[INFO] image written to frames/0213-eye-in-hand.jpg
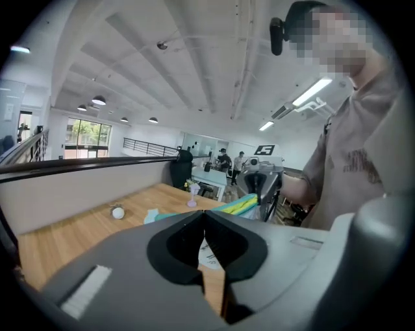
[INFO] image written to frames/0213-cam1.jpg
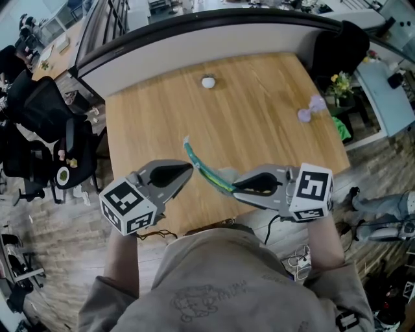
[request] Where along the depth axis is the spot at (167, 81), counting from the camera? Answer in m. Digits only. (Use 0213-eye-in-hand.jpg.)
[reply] 3.0
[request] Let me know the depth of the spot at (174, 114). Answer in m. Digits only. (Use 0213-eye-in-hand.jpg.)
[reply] 5.7
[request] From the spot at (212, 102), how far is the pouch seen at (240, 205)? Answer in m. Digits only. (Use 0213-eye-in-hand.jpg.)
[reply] 5.4
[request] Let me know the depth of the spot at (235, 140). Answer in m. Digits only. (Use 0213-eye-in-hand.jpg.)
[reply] 5.5
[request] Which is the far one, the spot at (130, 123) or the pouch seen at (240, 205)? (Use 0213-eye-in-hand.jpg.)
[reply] spot at (130, 123)
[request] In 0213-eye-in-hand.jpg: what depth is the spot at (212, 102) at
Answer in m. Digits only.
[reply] 4.5
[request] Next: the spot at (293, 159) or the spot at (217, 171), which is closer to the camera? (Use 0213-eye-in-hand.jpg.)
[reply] spot at (217, 171)
